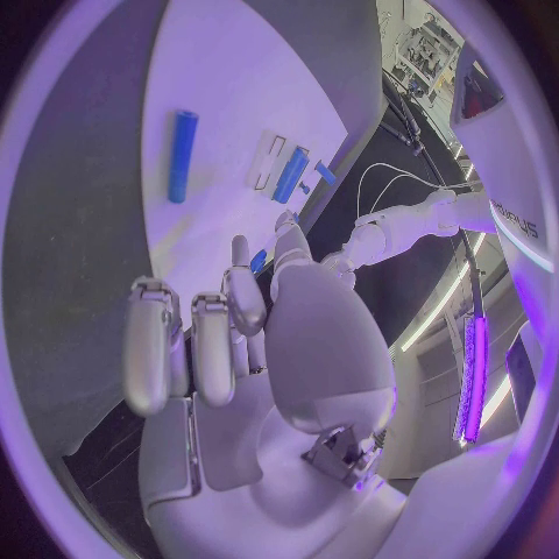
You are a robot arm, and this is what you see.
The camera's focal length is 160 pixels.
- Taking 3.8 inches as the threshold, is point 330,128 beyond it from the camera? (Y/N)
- Y.
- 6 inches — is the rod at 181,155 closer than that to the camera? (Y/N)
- Y.
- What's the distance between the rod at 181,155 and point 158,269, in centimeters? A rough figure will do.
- 11 centimeters.
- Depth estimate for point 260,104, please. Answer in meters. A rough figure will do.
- 0.11 meters.
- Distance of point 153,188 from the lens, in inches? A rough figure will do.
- 3 inches.
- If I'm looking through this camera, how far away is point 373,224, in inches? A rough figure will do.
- 15 inches.
